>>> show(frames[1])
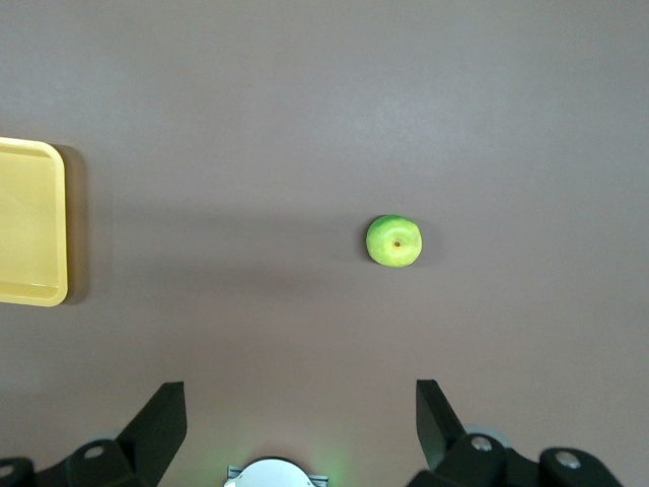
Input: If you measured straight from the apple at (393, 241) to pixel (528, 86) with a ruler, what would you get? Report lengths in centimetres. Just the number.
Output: 30.4
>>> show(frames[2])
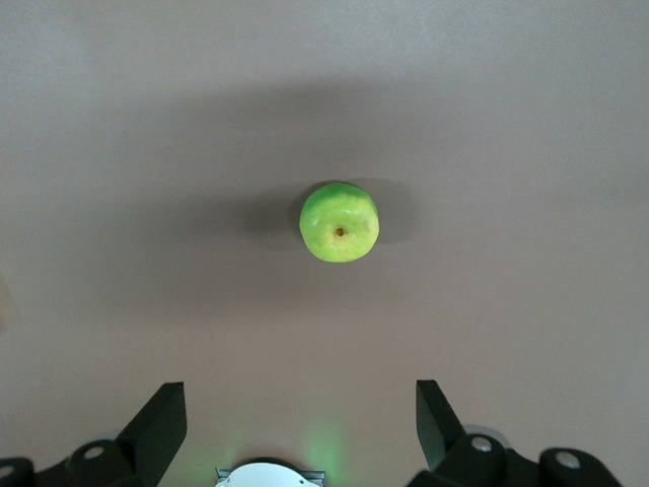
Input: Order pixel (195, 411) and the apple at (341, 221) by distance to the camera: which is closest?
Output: apple at (341, 221)
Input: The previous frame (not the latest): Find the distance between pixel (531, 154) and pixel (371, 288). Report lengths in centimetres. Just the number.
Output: 32.1
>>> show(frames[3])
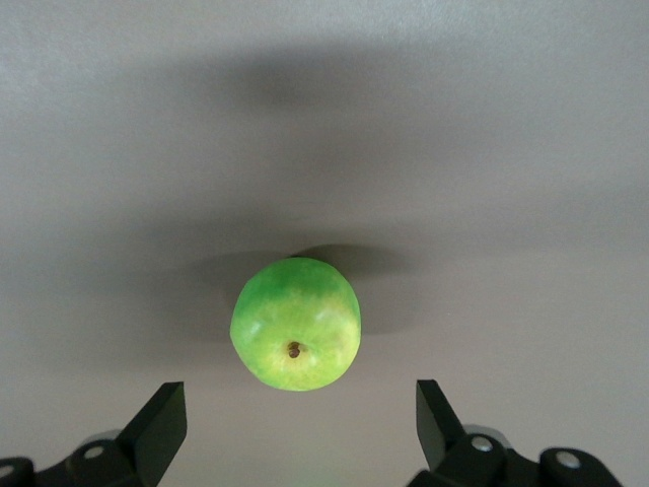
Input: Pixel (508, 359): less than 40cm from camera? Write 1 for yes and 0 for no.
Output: 1
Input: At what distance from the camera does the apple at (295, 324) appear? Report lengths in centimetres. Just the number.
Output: 22.3
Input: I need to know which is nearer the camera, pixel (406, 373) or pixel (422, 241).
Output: pixel (422, 241)
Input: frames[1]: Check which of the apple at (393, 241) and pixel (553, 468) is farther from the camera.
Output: apple at (393, 241)
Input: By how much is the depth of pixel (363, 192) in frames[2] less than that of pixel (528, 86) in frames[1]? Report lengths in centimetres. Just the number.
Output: 17.1
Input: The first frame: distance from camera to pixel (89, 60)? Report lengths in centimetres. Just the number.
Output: 58.3
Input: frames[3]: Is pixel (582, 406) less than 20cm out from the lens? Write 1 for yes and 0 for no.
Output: 0
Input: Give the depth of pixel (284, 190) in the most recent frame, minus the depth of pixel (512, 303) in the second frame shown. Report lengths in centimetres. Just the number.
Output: -23.0
